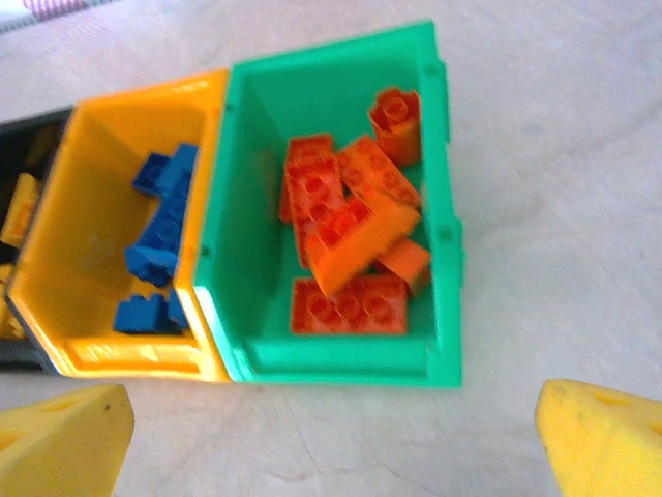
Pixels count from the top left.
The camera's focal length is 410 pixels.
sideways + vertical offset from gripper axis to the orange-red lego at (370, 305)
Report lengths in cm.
The sideways and vertical offset from the gripper's axis to the orange-red lego at (370, 305) is 2.2 cm to the right and 5.2 cm down.

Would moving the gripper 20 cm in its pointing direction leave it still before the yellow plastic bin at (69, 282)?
no

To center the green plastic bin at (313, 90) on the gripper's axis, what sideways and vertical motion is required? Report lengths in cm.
Aligning the claw with the green plastic bin at (313, 90) in the end effector's frame takes 1.0 cm to the left and 5.0 cm up.

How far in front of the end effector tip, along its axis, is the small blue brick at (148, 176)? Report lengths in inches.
8.8 in in the pointing direction.

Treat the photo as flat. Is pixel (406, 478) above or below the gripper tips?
Pixel (406, 478) appears below the gripper tips in the photo.

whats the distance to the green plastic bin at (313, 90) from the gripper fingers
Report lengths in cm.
I'd put it at 20.2 cm.

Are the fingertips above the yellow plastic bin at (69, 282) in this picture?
No.

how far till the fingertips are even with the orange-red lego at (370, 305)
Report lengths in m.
0.117 m.

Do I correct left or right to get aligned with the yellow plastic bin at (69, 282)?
I'd say left.

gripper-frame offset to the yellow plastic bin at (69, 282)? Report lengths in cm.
Shift 16.2 cm to the left, 5.7 cm down and 14.8 cm forward.

